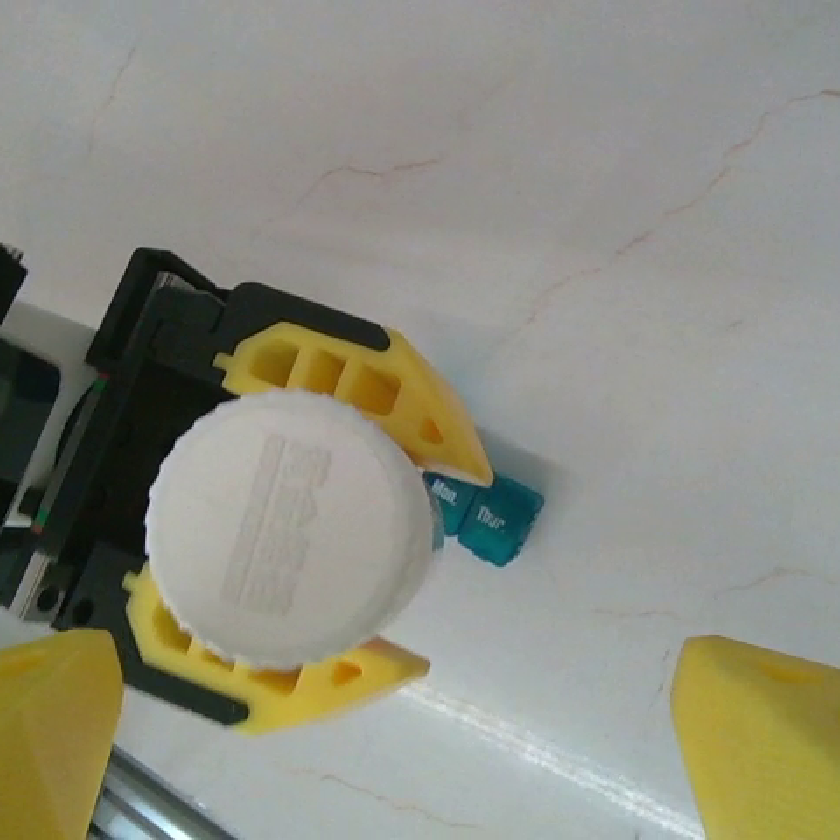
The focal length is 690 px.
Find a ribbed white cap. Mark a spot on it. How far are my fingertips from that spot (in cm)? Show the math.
Where the fingertips would meet: pixel (396, 665), depth ~ 9.4 cm
Ribbed white cap: pixel (291, 529), depth ~ 9.8 cm
Ahead = object depth - fingertip depth = 9.8 - 9.4 = 0.4 cm
Right of the fingertips ~ -1.5 cm
Down from the fingertips ~ -1.8 cm
Straight-line distance = sqrt(ahead**2 + right**2 + down**2) = sqrt(0.4**2 + (-1.5)**2 + (-1.8)**2) = 2.4 cm
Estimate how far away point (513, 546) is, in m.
0.332
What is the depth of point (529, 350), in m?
0.354
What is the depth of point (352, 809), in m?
0.387
